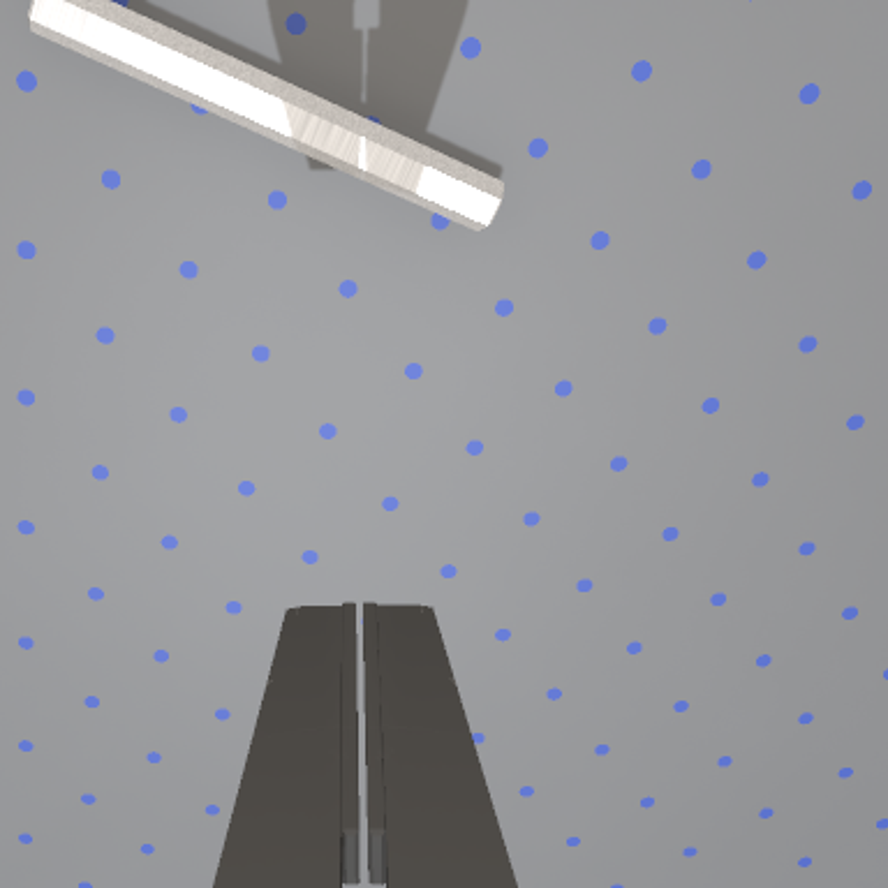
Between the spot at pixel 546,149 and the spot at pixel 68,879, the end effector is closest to the spot at pixel 546,149.
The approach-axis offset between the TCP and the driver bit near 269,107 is 8cm.
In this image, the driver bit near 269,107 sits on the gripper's left.
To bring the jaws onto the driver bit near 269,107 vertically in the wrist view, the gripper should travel 5cm up.
